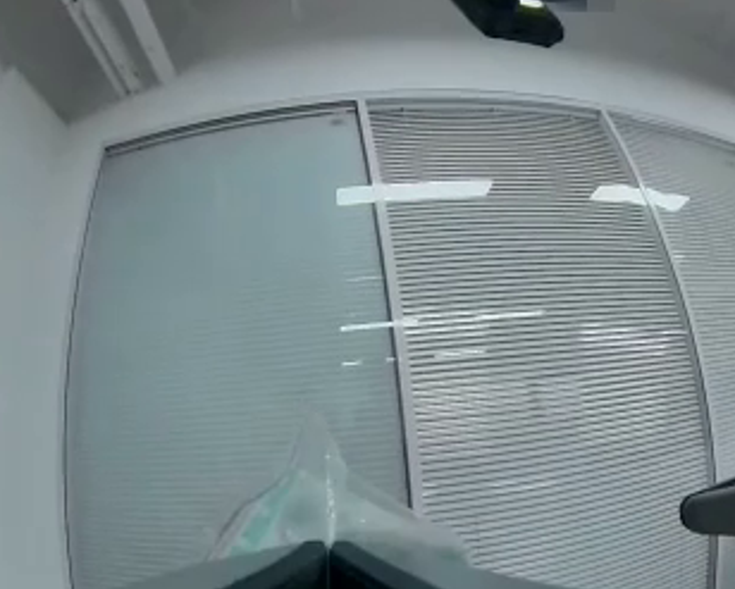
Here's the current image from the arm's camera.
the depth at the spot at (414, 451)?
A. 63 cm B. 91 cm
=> B
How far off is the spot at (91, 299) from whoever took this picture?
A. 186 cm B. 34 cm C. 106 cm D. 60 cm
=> C
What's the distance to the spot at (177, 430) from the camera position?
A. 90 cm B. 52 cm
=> A
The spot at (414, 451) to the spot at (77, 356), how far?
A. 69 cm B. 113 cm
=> B
